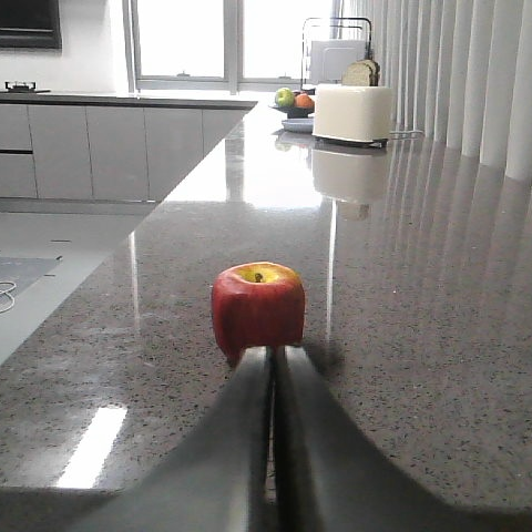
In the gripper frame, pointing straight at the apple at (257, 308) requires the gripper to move down.
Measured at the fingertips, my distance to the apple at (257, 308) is 0.260 m.
